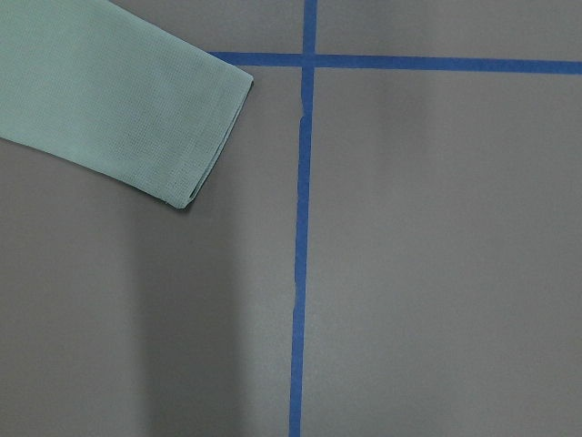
I'm wondering how far pixel x=234, y=47 is from pixel x=147, y=397.
A) 115.1 centimetres
B) 59.5 centimetres
C) 30.7 centimetres
C)
I'm wondering how far pixel x=337, y=262 is from pixel x=45, y=58.
A) 51.7 centimetres
B) 29.4 centimetres
B)
I'm wondering how far pixel x=53, y=317 is from pixel x=493, y=65.
A) 19.8 centimetres
B) 42.5 centimetres
B)
